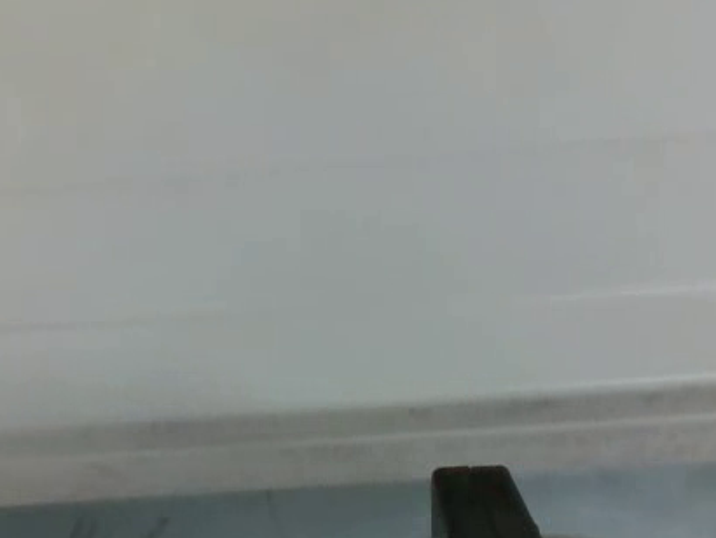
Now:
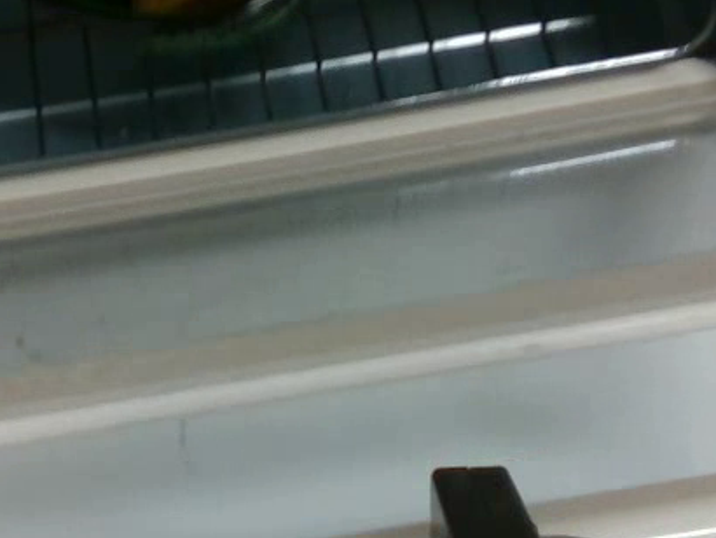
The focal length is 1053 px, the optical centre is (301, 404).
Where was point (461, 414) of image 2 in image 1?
out of view
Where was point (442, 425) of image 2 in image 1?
out of view
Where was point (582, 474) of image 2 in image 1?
out of view
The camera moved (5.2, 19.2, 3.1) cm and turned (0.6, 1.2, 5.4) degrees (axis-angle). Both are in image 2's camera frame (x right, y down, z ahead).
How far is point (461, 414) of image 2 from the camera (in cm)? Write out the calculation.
In image 1: out of view, so can't triangulate
Depth ≈ 45.2 cm
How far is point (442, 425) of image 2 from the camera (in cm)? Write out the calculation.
In image 1: out of view, so can't triangulate
Depth ≈ 45.1 cm
